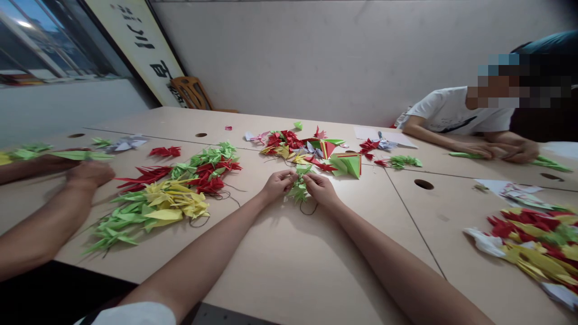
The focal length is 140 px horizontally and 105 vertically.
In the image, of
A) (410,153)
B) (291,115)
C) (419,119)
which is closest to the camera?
(410,153)

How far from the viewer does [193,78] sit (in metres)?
1.825

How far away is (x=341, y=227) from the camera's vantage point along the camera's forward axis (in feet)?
1.060

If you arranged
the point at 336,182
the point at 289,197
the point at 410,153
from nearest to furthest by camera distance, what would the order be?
1. the point at 289,197
2. the point at 336,182
3. the point at 410,153

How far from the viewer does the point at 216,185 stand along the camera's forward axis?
0.403m

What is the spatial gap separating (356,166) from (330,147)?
0.200 m

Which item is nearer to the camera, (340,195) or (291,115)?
(340,195)

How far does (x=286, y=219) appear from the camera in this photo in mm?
346

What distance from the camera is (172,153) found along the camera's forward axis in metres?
0.549

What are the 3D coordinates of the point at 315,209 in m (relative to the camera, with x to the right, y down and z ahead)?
(0.081, 0.158, 0.370)

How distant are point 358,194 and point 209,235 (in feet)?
1.309

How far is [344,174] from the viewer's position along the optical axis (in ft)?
1.633

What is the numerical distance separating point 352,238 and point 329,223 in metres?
0.060

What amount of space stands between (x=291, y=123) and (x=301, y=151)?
0.388 meters

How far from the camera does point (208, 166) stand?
457 millimetres

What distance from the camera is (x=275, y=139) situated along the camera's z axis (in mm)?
621

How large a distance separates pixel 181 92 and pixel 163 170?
2.023 m

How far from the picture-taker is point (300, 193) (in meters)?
0.378

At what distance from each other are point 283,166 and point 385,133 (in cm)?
74.5

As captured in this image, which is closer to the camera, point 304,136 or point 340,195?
point 340,195

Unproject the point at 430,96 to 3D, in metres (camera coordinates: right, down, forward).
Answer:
(0.814, -0.492, 0.788)

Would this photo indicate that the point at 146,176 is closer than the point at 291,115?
Yes

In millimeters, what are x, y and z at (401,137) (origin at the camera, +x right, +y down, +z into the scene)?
(666, -193, 806)
